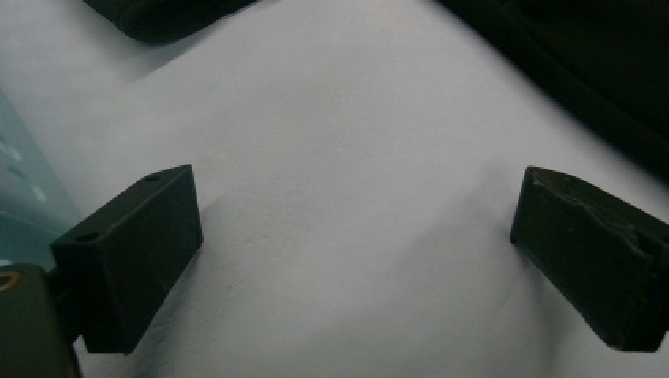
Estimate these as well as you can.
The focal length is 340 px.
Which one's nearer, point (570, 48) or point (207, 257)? Point (207, 257) is in front.
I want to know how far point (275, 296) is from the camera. Point (275, 296) sits about 90 mm away.
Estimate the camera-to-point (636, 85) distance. That's 111 mm.
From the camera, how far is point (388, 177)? 104 mm, roughly.
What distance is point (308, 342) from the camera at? 85 mm.
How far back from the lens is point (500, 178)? It's roughly 103 mm from the lens.
